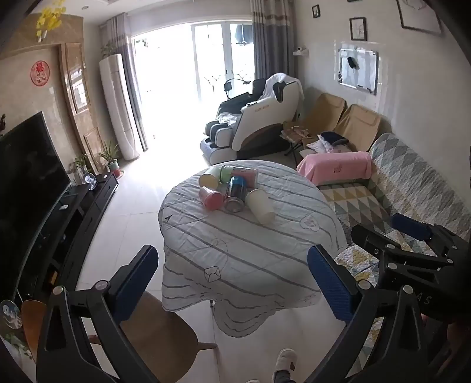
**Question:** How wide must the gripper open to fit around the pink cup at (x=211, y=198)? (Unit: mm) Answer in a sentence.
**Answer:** The breadth of the pink cup at (x=211, y=198) is about 81 mm.

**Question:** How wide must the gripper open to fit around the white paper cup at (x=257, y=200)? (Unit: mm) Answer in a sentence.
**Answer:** The breadth of the white paper cup at (x=257, y=200) is about 64 mm.

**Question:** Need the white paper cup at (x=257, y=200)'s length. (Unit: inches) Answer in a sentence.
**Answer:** Lengthwise, the white paper cup at (x=257, y=200) comes in at around 4.2 in.

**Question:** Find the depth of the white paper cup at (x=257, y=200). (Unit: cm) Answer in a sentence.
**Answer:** The white paper cup at (x=257, y=200) is at a depth of 52.5 cm.

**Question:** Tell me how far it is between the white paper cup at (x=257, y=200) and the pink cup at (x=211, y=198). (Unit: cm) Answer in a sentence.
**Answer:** The vector from the white paper cup at (x=257, y=200) to the pink cup at (x=211, y=198) has a length of 14.2 cm.

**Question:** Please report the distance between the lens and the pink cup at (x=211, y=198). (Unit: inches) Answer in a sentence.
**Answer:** The depth of the pink cup at (x=211, y=198) is 22.0 in.

